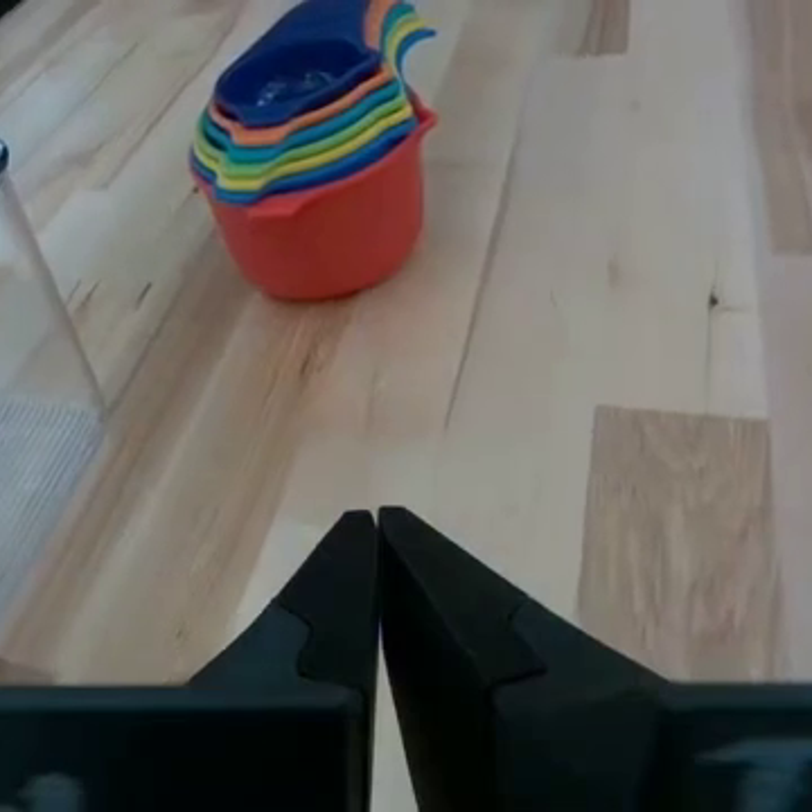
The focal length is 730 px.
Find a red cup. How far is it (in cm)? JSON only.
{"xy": [321, 240], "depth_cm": 24.5}
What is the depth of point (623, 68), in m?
0.337
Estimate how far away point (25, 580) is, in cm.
22.2
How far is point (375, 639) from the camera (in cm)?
6.8
